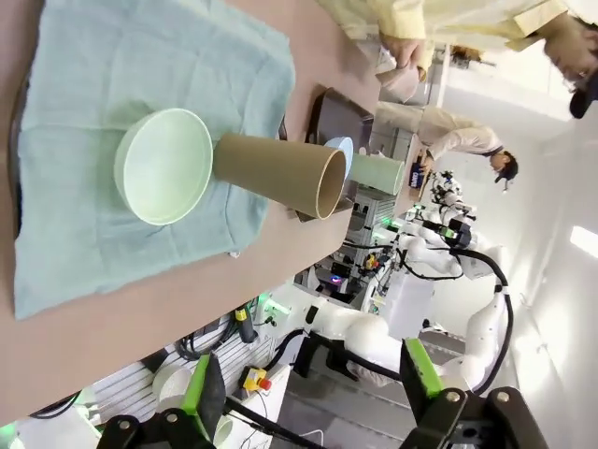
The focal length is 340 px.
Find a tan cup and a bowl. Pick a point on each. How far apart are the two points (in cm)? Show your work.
Tan cup: at (297, 175), depth: about 37.4 cm
Bowl: at (163, 163), depth: about 34.5 cm
Offset across the image: about 14.7 cm
Depth offset = 37.4 - 34.5 = 2.9 cm
Straight-line distance = sqrt(offset across the image^2 + depth offset^2) = sqrt(14.7^2 + 2.9^2) = 15.0 cm
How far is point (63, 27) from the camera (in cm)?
19.5
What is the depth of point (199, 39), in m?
0.338
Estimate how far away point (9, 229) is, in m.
0.222
